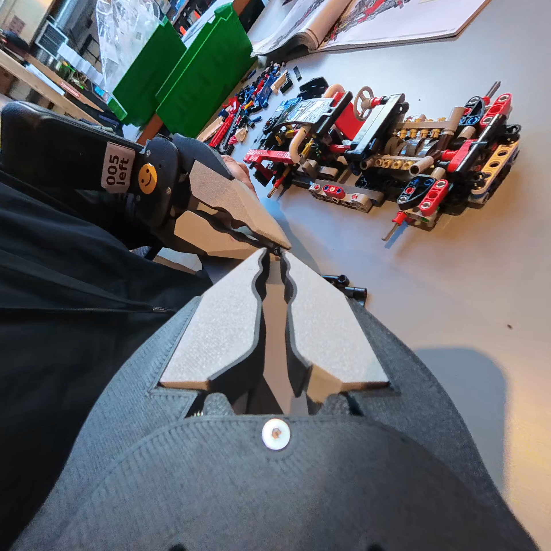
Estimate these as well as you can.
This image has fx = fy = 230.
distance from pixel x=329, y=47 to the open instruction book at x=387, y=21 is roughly 9.2 cm
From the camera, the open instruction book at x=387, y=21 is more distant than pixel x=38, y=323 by 9.4 cm.
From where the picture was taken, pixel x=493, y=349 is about 12.6 cm away.
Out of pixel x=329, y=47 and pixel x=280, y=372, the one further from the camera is pixel x=329, y=47.
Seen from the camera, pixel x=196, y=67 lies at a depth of 53.2 cm.
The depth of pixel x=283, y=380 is 19.4 cm.
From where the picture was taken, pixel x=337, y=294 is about 9.8 cm away.
